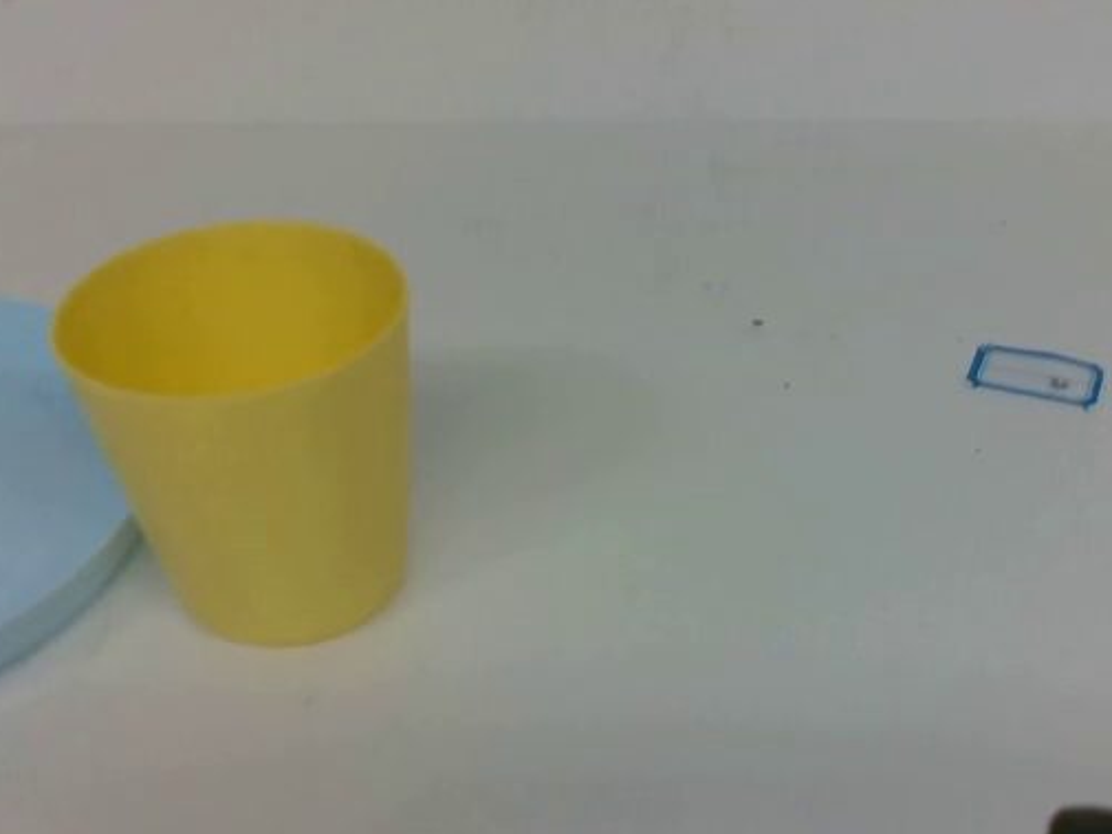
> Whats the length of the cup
It's 10.1cm long.
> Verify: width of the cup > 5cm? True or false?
true
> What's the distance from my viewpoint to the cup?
Around 26.9cm.
